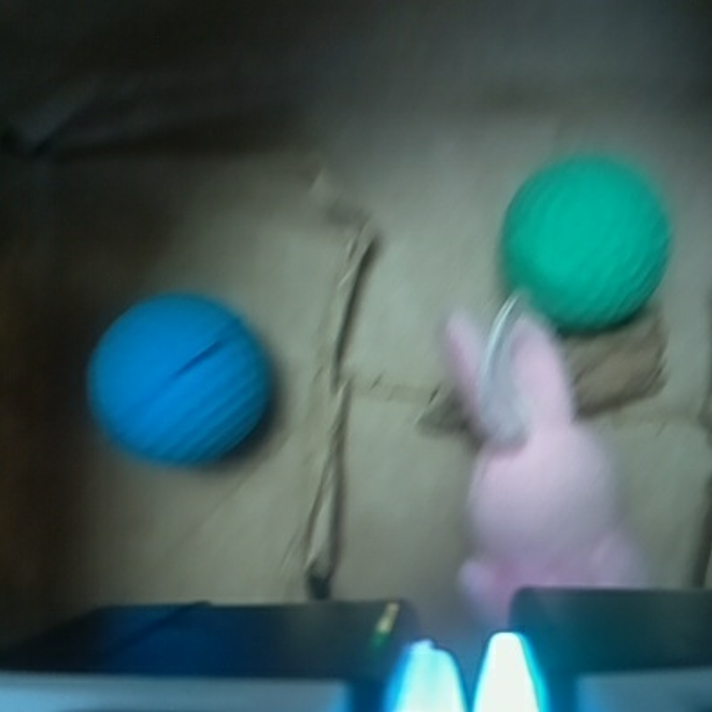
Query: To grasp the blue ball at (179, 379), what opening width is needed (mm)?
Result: 41mm
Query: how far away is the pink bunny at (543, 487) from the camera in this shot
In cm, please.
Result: 13.2cm
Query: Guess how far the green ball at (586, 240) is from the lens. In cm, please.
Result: 12.7cm
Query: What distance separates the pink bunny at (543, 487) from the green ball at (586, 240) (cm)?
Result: 5.4cm
